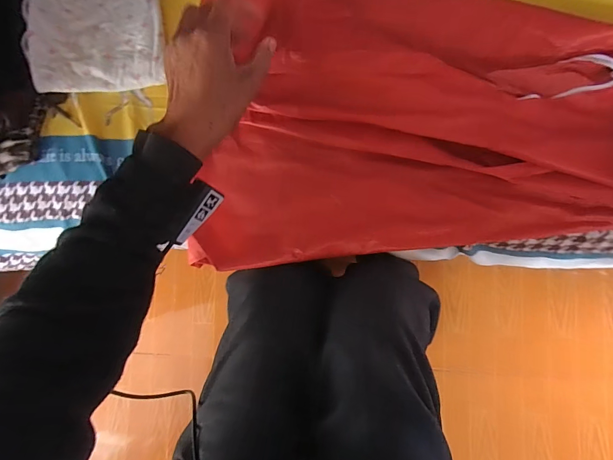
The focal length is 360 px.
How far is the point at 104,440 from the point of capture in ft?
3.164

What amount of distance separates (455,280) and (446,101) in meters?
0.614

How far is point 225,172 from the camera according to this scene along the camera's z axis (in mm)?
436

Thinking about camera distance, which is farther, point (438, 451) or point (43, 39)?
point (43, 39)

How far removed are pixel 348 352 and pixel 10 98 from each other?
49.3cm

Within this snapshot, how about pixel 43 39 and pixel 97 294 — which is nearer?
pixel 97 294

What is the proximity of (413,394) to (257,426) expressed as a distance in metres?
0.172

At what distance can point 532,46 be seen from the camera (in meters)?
0.374

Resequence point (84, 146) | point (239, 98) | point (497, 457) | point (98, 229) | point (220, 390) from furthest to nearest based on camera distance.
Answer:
point (497, 457) → point (84, 146) → point (220, 390) → point (239, 98) → point (98, 229)

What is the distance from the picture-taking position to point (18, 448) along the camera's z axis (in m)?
0.246

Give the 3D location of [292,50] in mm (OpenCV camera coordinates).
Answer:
(-14, -192, 392)

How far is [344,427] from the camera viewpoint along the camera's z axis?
38.3 centimetres

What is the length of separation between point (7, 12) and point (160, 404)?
36.41 inches

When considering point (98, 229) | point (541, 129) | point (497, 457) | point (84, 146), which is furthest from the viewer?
point (497, 457)

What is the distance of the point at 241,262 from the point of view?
0.426m

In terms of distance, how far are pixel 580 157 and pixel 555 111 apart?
0.186 feet

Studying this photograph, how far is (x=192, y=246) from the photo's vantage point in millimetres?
473

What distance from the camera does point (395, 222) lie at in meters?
0.408

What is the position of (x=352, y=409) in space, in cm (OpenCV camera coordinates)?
(5.0, 19.2, 38.6)

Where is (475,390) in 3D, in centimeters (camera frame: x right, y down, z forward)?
(40.9, 38.8, 85.9)

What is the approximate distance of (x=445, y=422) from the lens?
846 mm

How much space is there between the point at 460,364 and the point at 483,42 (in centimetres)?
74.6

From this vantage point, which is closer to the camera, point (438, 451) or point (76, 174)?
point (438, 451)
